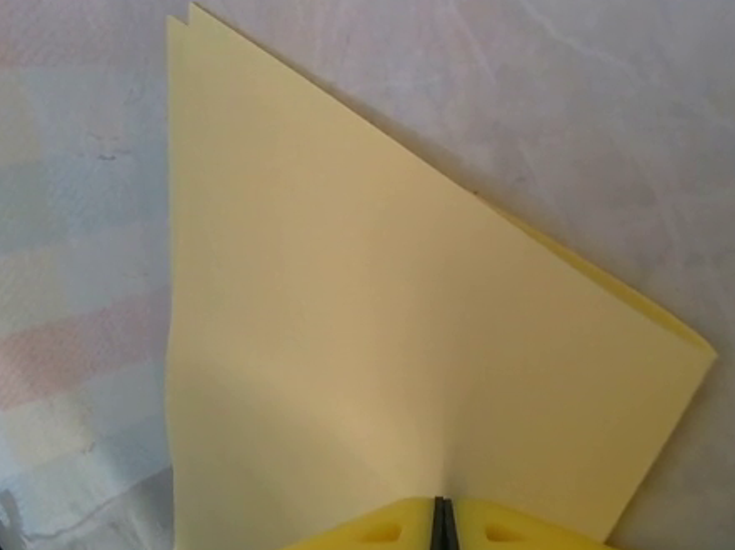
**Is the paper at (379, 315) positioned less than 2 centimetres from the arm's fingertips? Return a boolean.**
false

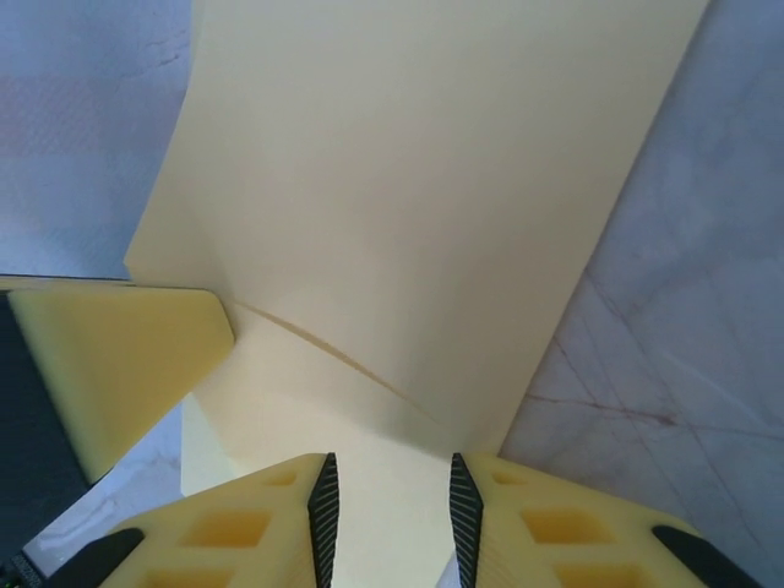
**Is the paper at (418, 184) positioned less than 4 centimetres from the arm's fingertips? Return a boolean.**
false

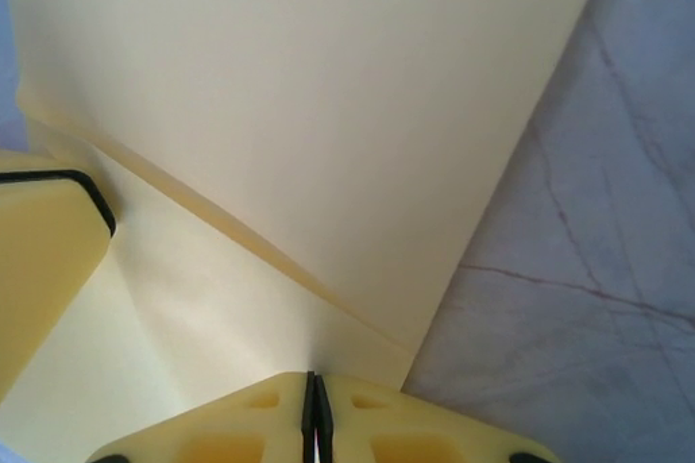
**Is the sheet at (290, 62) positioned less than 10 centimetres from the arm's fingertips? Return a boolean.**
true

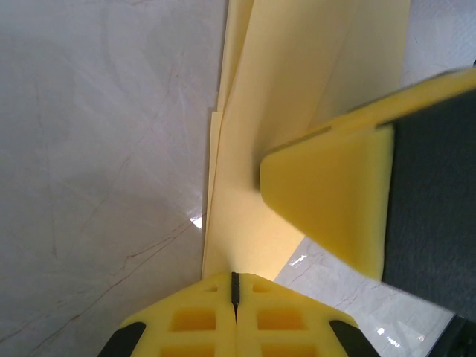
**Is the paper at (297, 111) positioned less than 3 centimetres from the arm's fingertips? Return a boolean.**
false

